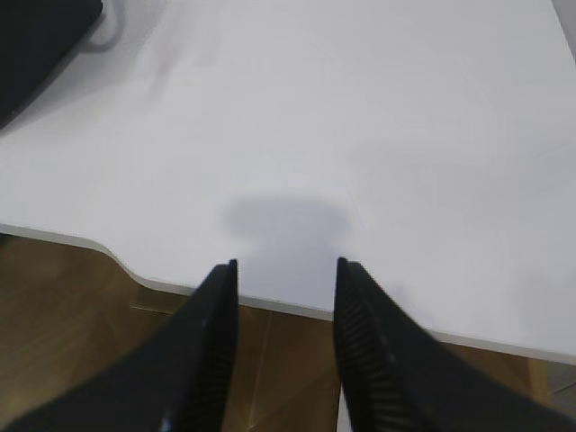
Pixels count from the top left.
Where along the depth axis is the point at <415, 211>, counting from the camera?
15.3 inches
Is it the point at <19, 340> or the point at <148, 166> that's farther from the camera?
the point at <19, 340>
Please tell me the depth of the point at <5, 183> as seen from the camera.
14.9 inches
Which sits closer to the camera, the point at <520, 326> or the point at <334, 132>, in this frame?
the point at <520, 326>
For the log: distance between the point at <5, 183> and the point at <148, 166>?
4.6 inches
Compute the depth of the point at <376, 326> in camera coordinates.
3.3 inches
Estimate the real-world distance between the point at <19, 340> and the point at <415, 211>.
46.0 inches
